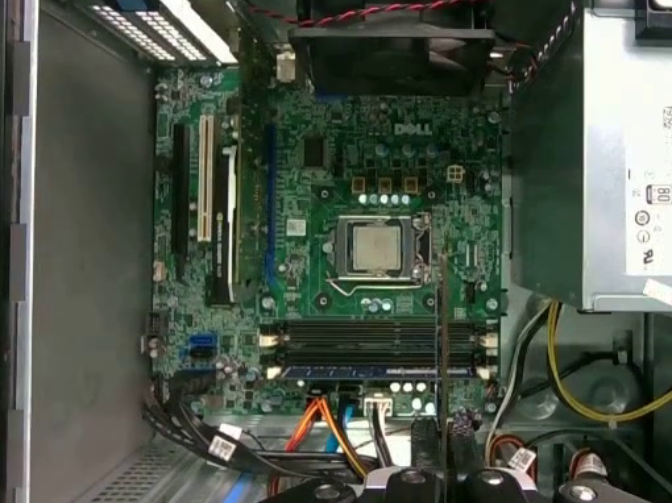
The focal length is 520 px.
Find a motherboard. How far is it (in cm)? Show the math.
Position in the image: (312, 213)
Opposite edges: (154, 224), (499, 237)
Span in the image = √((499 − 154)² + (237 − 224)²) = 345 px
Actual span ≈ 24.1 cm
Depth = focal length × actual span / span in the image = 520 × 24.1 / 345 = 36.3 cm
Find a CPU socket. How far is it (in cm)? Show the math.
Position in the image: (380, 249)
Opposite edges: (334, 248), (430, 248)
Span in the image = 430 − 334 = 96 px
Actual span ≈ 6.6 cm
Depth = focal length × actual span / span in the image = 520 × 6.6 / 96 = 35.8 cm
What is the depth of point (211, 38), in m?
0.32
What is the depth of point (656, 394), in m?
0.36
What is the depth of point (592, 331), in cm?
38.0
